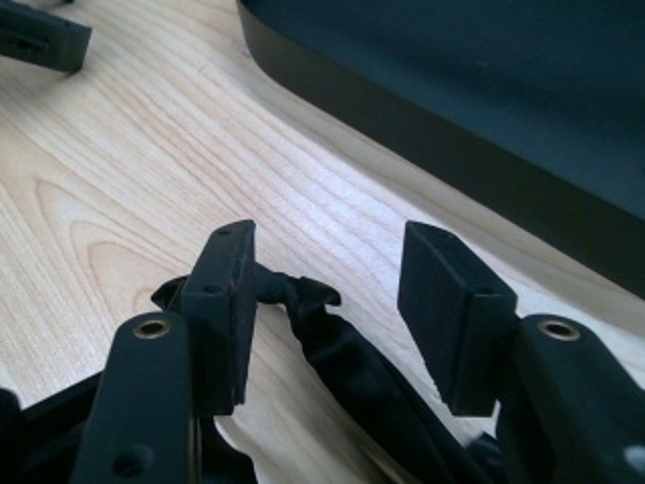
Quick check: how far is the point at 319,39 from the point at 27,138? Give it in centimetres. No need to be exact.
approximately 14 cm
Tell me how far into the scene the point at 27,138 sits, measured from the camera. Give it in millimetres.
approximately 187 mm
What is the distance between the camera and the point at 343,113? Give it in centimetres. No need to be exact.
approximately 17 cm
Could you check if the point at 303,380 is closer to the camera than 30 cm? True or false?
true
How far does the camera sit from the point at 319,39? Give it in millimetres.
approximately 201 mm
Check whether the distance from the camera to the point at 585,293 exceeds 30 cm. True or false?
false
